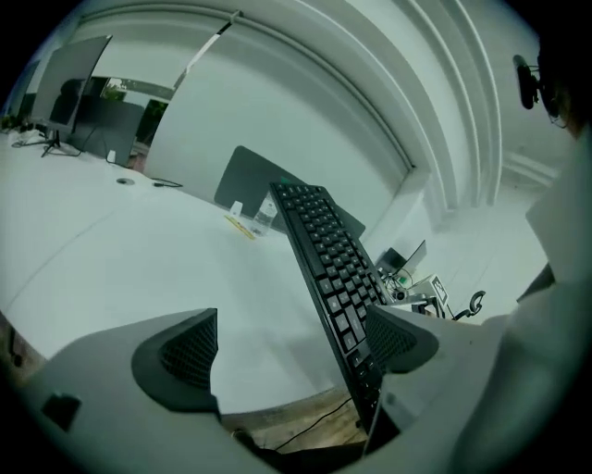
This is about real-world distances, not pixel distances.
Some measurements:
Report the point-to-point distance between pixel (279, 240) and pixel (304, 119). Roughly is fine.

57 cm

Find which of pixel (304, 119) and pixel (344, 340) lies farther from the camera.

pixel (304, 119)

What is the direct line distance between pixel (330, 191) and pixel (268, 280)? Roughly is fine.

58 cm

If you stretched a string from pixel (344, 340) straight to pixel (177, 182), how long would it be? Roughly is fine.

77 cm

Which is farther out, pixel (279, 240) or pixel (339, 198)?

pixel (339, 198)

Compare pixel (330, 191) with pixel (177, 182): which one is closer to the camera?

pixel (177, 182)

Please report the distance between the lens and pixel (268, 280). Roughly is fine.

33 cm

